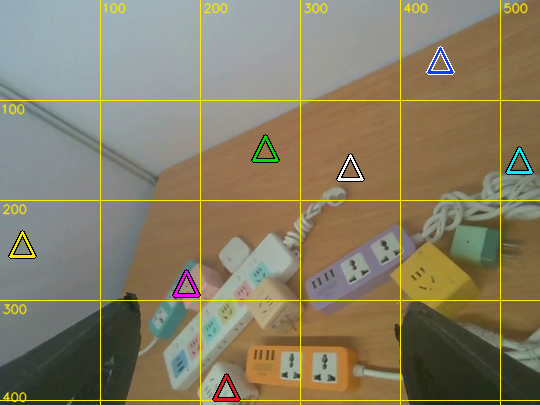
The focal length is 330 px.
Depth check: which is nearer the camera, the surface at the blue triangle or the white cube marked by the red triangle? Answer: white cube marked by the red triangle
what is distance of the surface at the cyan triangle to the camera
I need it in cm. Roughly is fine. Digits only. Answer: 40
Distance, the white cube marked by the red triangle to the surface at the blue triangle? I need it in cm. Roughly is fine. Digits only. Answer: 61
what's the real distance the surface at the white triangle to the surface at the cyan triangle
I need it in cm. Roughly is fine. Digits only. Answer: 23
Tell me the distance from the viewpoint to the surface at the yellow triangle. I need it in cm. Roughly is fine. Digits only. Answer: 75
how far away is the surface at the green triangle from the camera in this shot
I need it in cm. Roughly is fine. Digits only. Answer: 74
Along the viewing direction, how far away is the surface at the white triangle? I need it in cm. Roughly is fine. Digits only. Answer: 56
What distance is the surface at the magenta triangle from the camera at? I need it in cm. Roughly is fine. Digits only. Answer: 60
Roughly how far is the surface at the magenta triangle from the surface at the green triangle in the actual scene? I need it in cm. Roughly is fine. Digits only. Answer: 34
